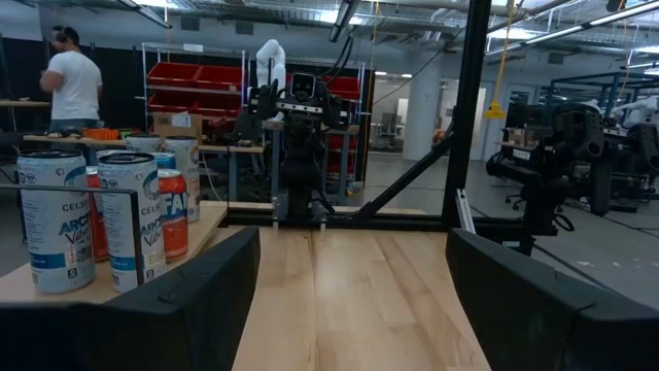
Prompt: What's the length of the vector from the surface at x=198, y=34 to the surface at x=579, y=146? Measure in meters.
Response: 5.44 m

Prompt: What's the length of the vector from the surface at x=16, y=130 to the surface at x=395, y=343? Measure in meters.
Response: 4.53 m

Prompt: What's the length of the vector from the surface at x=186, y=39 to the surface at x=276, y=328? Measure in meters.
Response: 5.55 m

Prompt: How far is the surface at x=276, y=328 from where the picture was taken? Measure in meters.
Response: 0.41 m

